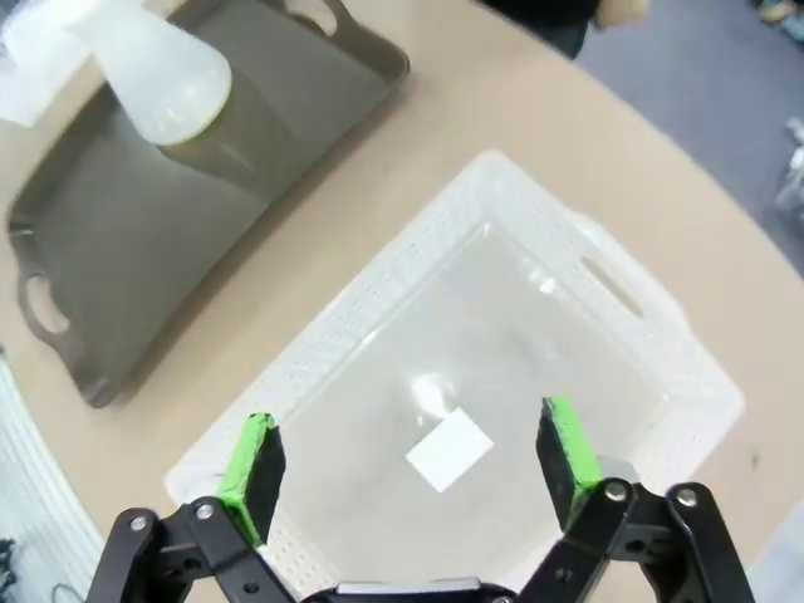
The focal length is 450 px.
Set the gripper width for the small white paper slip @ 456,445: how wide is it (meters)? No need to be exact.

Looks like 0.05 m.

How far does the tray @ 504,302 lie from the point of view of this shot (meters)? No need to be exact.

Approximately 0.31 m.

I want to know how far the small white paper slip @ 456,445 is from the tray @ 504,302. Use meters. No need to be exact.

My estimate is 0.10 m.

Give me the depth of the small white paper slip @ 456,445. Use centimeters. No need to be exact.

About 30 cm.

